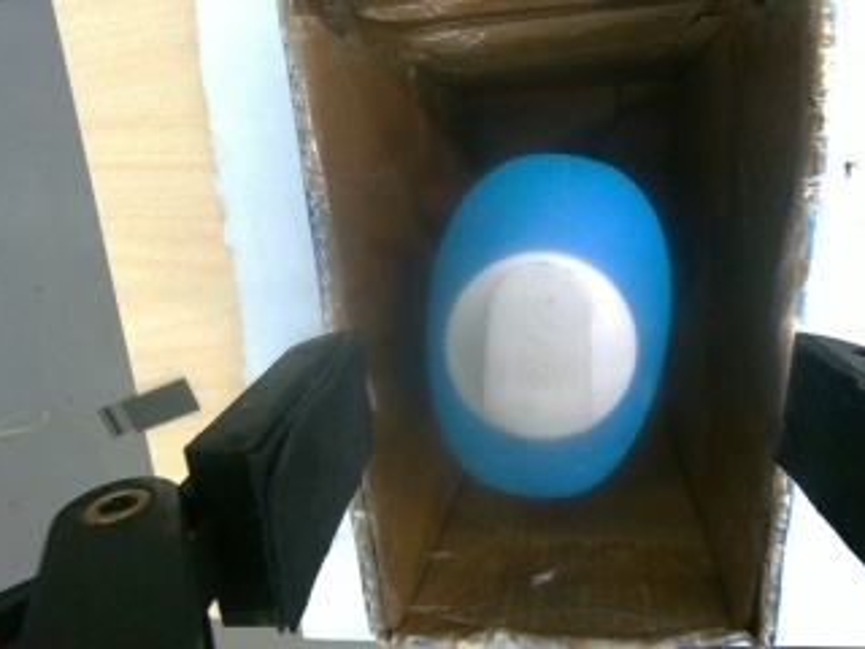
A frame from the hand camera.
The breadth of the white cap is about 3.1 cm.
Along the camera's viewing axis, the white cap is 9.5 cm out.
